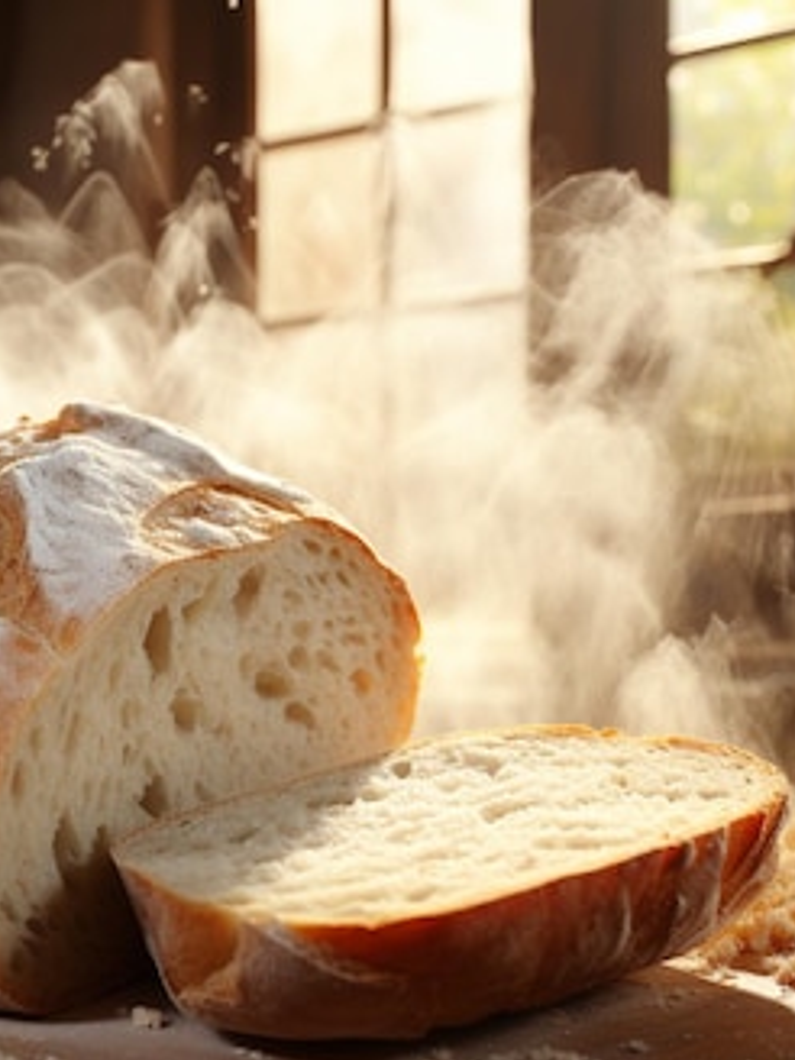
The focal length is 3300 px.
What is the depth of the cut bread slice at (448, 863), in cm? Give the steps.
Opposite edges: (159, 973), (788, 782)
Physical span: about 15.3 cm
Span in pixels = sqrt((788 - 159)^2 + (973 - 782)^2) = 657 px
Distance from the camera = focal length * physical span / span in pixels = 3300 * 15.3 / 657 = 76.8 cm
